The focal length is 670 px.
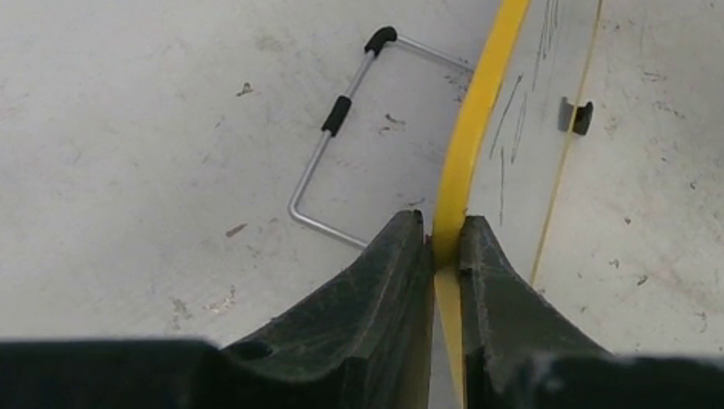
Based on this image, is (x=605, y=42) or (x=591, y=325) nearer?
(x=591, y=325)

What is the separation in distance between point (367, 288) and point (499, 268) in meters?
0.022

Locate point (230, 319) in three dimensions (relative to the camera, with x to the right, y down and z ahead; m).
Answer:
(-0.069, 0.061, 0.380)

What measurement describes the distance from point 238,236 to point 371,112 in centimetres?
12.1

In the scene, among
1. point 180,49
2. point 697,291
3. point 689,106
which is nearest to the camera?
point 180,49

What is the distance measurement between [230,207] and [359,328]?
12.83 inches

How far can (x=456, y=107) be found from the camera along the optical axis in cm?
46.6

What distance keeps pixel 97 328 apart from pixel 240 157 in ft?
0.394

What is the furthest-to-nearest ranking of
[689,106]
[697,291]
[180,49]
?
[689,106] > [697,291] > [180,49]

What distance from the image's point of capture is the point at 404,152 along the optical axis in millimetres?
443

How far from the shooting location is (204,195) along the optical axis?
0.401 meters

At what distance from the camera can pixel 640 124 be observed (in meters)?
0.505

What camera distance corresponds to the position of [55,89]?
402mm

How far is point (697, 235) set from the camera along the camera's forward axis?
0.481 m

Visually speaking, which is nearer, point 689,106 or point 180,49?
point 180,49

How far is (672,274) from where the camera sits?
46.2 centimetres

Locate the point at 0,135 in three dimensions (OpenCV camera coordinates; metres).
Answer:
(-0.192, -0.038, 0.387)

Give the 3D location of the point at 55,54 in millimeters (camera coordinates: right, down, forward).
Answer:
(-176, -88, 409)

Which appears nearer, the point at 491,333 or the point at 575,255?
the point at 491,333

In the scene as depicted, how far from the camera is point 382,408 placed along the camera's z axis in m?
0.070

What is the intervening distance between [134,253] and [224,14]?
0.168 m

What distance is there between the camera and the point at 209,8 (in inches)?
17.56

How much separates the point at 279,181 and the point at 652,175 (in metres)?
0.285
